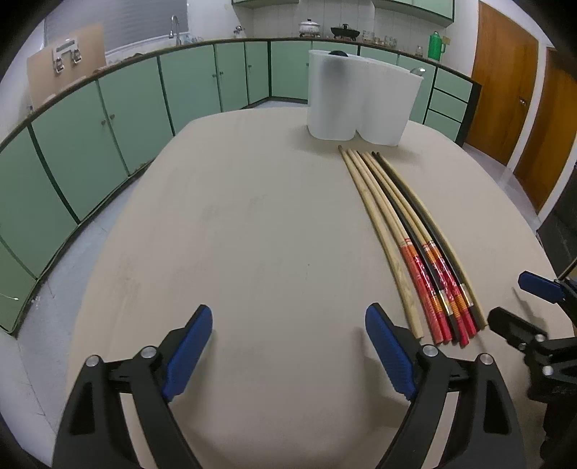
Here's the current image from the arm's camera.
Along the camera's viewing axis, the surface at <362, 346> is 0.116 m out.
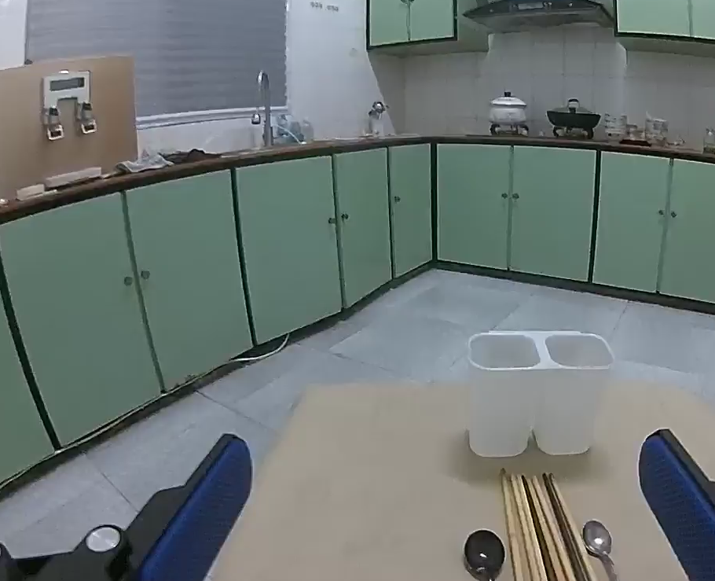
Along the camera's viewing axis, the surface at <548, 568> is 0.338 m out.
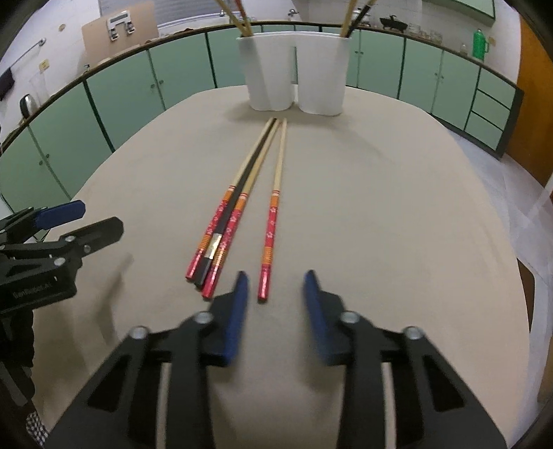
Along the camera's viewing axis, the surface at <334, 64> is 0.209 m out.
